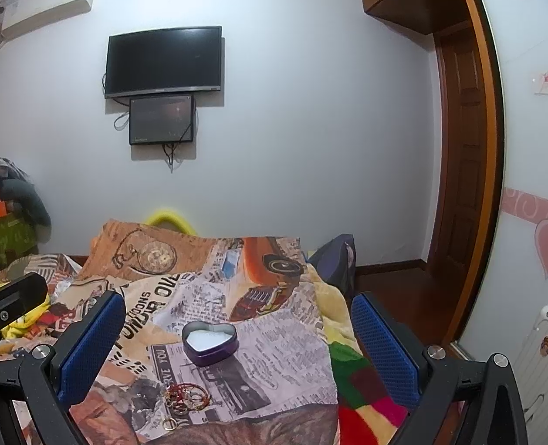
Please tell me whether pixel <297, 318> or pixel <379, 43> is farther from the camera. Pixel <379, 43> is the farther one.
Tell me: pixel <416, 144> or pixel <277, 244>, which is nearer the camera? The closer one is pixel <277, 244>.
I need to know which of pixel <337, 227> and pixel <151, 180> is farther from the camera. Pixel <337, 227> is the farther one.
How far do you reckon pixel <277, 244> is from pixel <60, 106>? Close to 1.7 meters.
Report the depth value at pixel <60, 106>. About 1.2 meters.
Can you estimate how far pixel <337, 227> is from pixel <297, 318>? About 1.4 meters.
